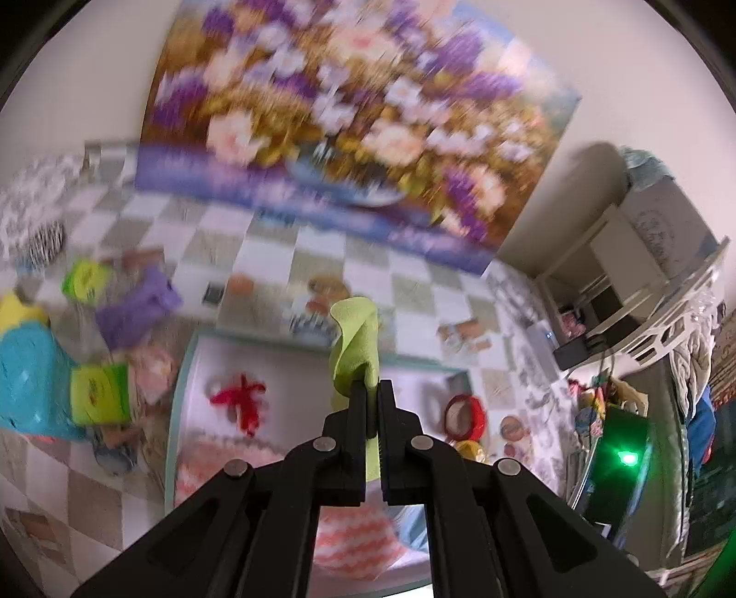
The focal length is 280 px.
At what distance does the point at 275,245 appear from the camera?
336 millimetres

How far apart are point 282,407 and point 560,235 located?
2.192ft

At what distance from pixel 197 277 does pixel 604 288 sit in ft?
3.411

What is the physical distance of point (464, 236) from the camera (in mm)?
422

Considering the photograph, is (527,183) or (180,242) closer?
(180,242)

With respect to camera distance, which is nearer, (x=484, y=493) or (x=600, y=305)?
(x=484, y=493)

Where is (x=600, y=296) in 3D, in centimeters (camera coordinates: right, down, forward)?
(78.3, -6.5, 70.3)

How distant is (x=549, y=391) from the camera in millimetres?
410

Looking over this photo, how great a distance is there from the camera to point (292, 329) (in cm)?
28.8

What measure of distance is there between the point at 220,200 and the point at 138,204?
130 mm

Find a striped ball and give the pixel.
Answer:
(46, 238)

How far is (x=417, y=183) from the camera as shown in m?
0.357

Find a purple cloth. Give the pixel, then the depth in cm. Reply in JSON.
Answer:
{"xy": [138, 307], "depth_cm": 19.7}

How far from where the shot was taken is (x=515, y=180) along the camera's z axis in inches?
14.18

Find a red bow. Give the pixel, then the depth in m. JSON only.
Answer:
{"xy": [242, 400], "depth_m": 0.208}

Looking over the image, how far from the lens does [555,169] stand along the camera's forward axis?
398mm

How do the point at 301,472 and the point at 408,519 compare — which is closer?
the point at 301,472

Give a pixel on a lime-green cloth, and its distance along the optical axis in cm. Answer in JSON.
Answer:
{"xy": [357, 350], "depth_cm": 13.4}

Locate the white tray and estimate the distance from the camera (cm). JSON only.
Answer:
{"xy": [187, 369], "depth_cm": 20.2}

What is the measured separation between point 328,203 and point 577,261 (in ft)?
2.262

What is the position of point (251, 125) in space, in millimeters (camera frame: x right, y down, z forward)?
(-144, -237, 273)

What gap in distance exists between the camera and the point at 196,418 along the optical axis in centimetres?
20.1
